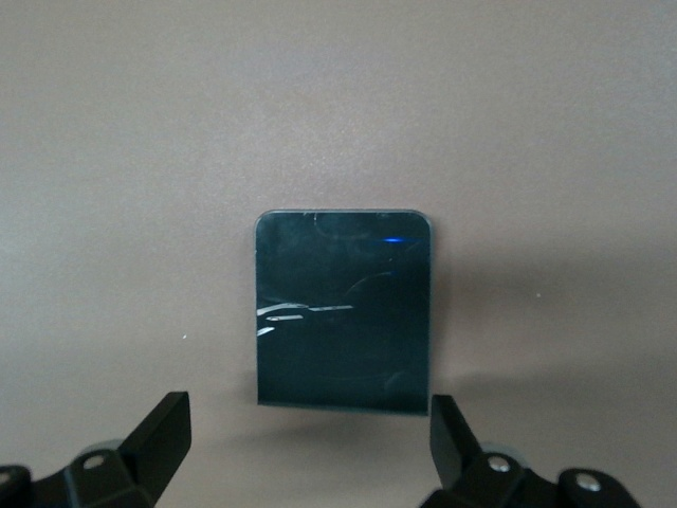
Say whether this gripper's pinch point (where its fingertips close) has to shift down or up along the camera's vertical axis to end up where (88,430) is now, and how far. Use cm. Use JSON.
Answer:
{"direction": "down", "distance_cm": 2.8}

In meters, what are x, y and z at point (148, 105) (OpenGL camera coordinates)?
(-0.089, 0.070, -0.188)

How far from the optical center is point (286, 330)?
17.3 centimetres

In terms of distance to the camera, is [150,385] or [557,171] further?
[150,385]

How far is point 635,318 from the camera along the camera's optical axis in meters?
0.16

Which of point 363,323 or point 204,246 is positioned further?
point 204,246

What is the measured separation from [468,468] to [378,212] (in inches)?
3.78

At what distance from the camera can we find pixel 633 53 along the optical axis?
159mm

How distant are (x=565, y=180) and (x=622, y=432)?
10.6 cm

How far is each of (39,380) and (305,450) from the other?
14.0cm

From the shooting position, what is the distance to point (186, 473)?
197 mm

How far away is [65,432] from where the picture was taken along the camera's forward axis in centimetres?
20.6

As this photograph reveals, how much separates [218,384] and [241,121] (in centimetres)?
12.2

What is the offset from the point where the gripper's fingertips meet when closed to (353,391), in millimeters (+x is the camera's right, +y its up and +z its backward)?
(16, 3, -7)

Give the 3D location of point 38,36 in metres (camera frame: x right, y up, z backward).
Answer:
(-0.144, 0.104, -0.193)

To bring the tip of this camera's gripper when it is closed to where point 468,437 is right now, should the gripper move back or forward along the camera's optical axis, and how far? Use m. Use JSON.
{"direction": "back", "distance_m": 0.047}

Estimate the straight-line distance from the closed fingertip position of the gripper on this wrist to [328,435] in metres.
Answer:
0.03

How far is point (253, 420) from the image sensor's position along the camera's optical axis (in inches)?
7.51

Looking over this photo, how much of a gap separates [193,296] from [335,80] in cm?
11.7

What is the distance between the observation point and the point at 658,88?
158mm

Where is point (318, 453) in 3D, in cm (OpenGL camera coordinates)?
(-1.0, -9.1, -18.7)

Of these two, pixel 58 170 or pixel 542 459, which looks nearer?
pixel 542 459

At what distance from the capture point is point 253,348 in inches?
7.43

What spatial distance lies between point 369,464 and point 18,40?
0.26 m

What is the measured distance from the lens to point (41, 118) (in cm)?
19.6
